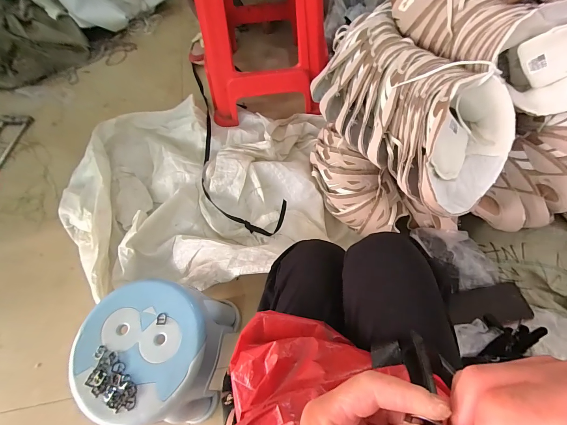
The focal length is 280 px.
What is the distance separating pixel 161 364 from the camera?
0.48 metres

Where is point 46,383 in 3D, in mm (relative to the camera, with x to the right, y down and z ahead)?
(-563, 405, 668)

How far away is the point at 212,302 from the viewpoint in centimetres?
60.5

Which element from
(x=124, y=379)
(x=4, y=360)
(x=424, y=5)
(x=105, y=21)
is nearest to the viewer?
(x=124, y=379)

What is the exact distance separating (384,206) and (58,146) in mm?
962

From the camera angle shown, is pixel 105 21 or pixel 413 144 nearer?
pixel 413 144

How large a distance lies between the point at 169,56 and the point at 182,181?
2.142 feet

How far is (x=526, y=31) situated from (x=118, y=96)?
47.00 inches

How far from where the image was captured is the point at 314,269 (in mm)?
381

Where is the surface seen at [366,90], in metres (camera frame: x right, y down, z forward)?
(0.177, -0.261, 0.603)

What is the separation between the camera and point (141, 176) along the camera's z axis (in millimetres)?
829

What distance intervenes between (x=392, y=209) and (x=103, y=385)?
0.66m

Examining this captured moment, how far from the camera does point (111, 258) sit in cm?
72.9

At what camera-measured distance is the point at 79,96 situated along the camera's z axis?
102.6 centimetres

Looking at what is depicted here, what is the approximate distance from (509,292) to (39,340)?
1078 mm

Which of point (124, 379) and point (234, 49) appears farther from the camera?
point (234, 49)

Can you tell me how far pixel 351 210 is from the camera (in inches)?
27.65

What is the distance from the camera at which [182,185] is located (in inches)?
31.13

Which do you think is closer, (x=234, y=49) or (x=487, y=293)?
(x=487, y=293)

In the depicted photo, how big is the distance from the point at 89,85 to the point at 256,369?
122.5 centimetres

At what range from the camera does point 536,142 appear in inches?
21.01

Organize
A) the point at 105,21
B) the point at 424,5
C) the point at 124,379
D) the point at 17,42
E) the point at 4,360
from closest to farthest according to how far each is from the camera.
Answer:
the point at 124,379
the point at 424,5
the point at 4,360
the point at 17,42
the point at 105,21

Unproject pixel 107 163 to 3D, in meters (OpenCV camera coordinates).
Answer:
(-0.515, -0.143, 0.821)
